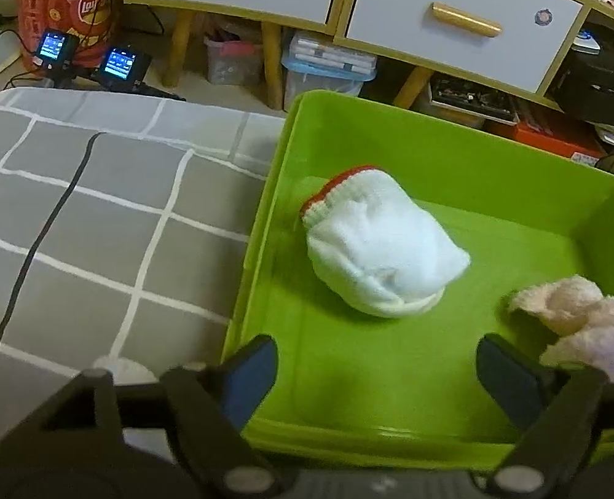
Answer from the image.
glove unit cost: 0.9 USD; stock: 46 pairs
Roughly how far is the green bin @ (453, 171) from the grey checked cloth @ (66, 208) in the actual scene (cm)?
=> 25.5
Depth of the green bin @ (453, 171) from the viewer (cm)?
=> 29.7
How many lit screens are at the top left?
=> There are two lit screens.
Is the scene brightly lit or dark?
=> Brightly lit
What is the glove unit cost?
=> 0.9 USD
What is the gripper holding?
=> Nothing
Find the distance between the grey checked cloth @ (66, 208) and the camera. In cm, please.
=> 25.6
